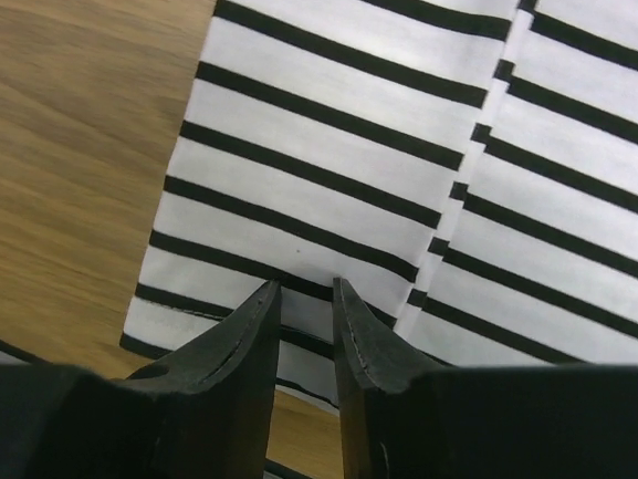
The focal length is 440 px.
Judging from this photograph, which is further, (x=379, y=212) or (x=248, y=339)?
(x=379, y=212)

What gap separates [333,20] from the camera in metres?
0.134

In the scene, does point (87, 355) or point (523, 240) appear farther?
point (87, 355)

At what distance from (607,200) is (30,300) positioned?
20.9cm

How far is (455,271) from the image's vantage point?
14.8cm

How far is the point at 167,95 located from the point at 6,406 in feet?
0.427

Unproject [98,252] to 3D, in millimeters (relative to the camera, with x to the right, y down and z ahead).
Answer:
(-81, 5, 160)

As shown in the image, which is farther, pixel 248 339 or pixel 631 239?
pixel 631 239

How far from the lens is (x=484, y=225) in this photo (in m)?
0.143

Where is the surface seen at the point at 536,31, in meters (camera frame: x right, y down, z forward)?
(0.066, -0.063, 0.129)

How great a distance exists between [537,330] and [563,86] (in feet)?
0.262

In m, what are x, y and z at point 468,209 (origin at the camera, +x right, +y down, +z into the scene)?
(0.049, -0.010, 0.143)

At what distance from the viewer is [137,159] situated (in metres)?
0.150

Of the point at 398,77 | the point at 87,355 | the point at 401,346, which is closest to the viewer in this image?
the point at 401,346

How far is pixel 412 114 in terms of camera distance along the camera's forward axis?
13.9 cm

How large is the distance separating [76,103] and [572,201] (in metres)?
0.168

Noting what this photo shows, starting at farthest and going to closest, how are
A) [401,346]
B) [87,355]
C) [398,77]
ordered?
[87,355] → [398,77] → [401,346]

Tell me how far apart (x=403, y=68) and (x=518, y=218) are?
0.061m

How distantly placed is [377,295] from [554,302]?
0.195ft

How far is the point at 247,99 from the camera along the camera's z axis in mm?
142

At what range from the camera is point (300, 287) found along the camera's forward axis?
0.509 feet

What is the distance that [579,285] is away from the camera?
0.145 metres

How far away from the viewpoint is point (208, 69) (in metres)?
0.141
